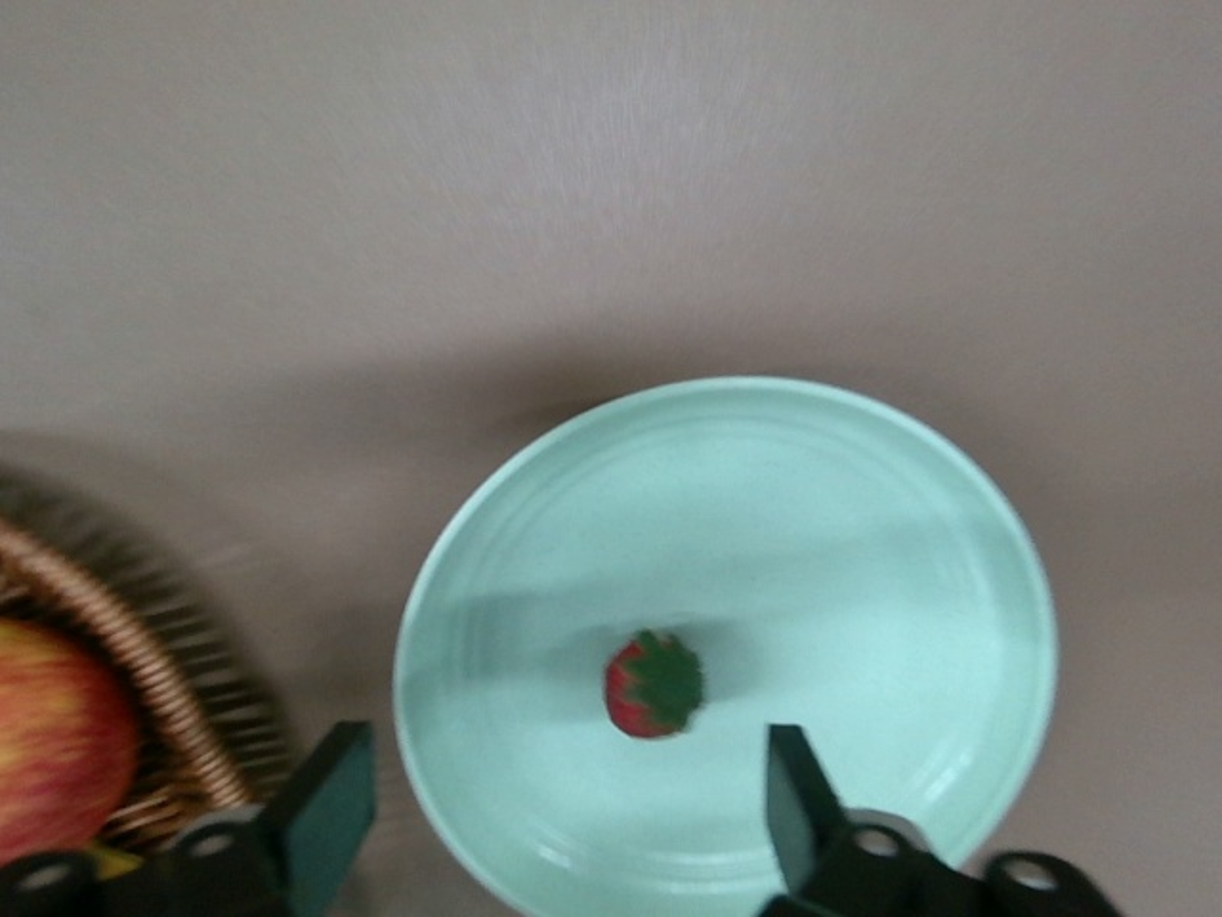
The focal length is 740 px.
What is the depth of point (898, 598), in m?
0.235
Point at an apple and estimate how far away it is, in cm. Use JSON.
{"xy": [58, 736], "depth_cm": 18.6}
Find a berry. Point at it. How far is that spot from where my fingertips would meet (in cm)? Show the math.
Where the fingertips would meet: at (570, 746), depth: about 16.4 cm
Berry: at (653, 684), depth: about 21.3 cm
Forward = object depth - fingertip depth = 21.3 - 16.4 = 4.9 cm
Right of the fingertips: about 2.1 cm
Down from the fingertips: about 0.1 cm
Straight-line distance = sqrt(forward^2 + right^2 + down^2) = sqrt(4.9^2 + 2.1^2 + 0.1^2) = 5.3 cm
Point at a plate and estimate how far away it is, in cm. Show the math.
Location: (898, 516)
Edge pixels: (398, 647), (1056, 647)
Size in the image = 1056 - 398 = 658 px
Physical size: about 19.3 cm
Depth = focal length * physical size / size in the image = 740 * 19.3 / 658 = 21.7 cm
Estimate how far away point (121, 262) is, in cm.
20.6
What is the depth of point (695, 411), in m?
0.209
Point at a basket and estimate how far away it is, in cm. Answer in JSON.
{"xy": [134, 631], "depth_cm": 19.9}
